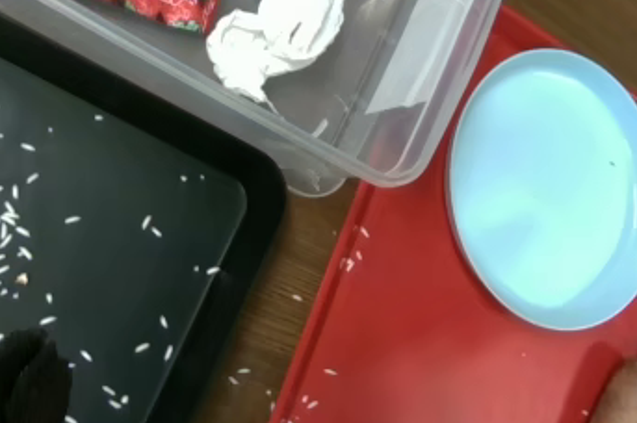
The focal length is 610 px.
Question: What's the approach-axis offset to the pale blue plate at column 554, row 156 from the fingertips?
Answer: 303 millimetres

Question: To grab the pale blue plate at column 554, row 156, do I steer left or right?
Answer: Right

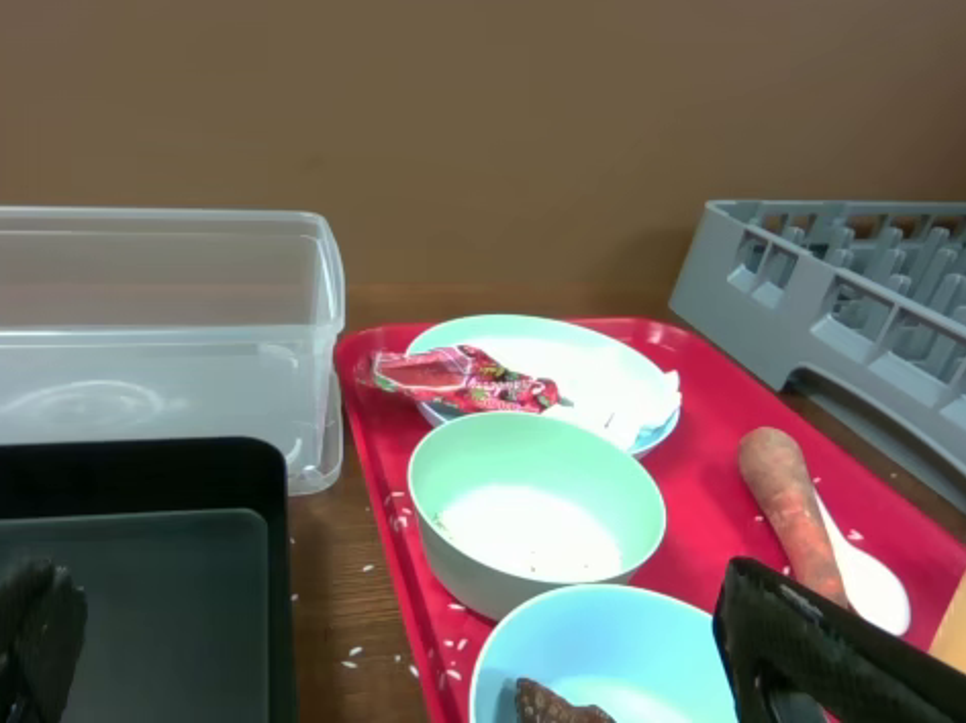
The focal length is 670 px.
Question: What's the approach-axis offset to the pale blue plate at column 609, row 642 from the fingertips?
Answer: 117 millimetres

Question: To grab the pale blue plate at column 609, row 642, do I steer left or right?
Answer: Right

